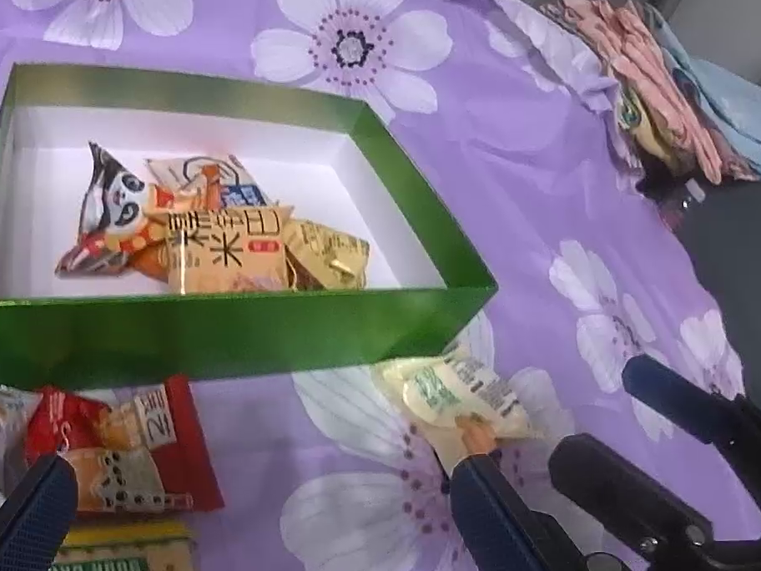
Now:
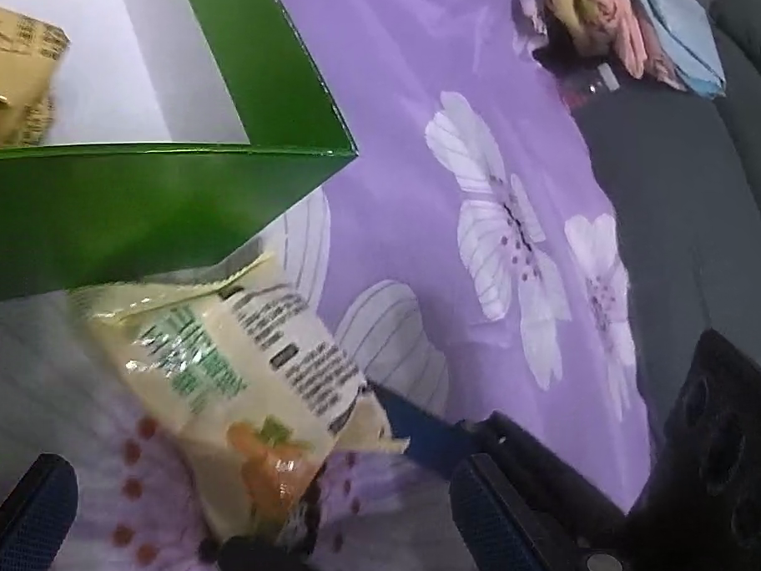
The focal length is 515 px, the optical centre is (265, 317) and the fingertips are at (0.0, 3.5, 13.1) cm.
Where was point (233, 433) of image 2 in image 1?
[456, 420]
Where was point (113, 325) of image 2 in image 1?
[396, 376]
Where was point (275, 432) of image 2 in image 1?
[476, 418]
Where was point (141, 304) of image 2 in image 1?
[408, 366]
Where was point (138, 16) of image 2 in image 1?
[369, 219]
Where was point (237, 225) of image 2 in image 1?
[445, 332]
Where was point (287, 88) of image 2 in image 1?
[459, 254]
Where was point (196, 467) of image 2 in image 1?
[437, 448]
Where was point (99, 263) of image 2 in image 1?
[385, 351]
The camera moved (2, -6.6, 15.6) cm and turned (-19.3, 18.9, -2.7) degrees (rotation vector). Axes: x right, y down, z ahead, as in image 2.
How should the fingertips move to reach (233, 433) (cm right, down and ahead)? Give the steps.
In image 1: (456, 420)
Lens distortion: small
With the camera's turn undone = (456, 420) rotated by (19.3, -18.9, 2.7) degrees = (275, 247)
Disparity in y = 247 - 433 = -186 px
Pixels from centre = 247 - 317 = -70 px
Depth = (focal length * move down - pixels from centre * move ahead) / disparity = (515 * (-6.6) - (-70) * 15.6) / (-186) = (-3399 - (-1092)) / (-186) = -2307 / (-186) = 12.4 cm
Right of the camera = (x - centre x) * depth / focal length = (233 - 265) * 12.4 / 515 = -0.8 cm
Down from the camera = (y - centre y) * depth / focal length = (433 - 317) * 12.4 / 515 = 2.8 cm
From the fingertips = (right, down, depth) - fingertips = (-0.8, 2.8, 12.4) - (0.0, 3.5, 13.1) = (-0.8, -0.7, -0.7) cm
Between the fingers? yes
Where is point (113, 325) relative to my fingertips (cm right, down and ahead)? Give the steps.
In image 1: (396, 376)
Lens distortion: small
With the camera's turn undone = (396, 376) rotated by (19.3, -18.9, 2.7) degrees = (224, 202)
Disparity in y = 202 - 325 = -123 px
Pixels from centre = 202 - 317 = -115 px
Depth = (focal length * move down - pixels from centre * move ahead) / disparity = (515 * (-6.6) - (-115) * 15.6) / (-123) = (-3399 - (-1794)) / (-123) = -1605 / (-123) = 13.0 cm
Right of the camera = (x - centre x) * depth / focal length = (113 - 265) * 13.0 / 515 = -3.8 cm
Down from the camera = (y - centre y) * depth / focal length = (325 - 317) * 13.0 / 515 = 0.2 cm
From the fingertips = (right, down, depth) - fingertips = (-3.8, 0.2, 13.0) - (0.0, 3.5, 13.1) = (-3.8, -3.3, -0.1) cm
Between the fingers? no
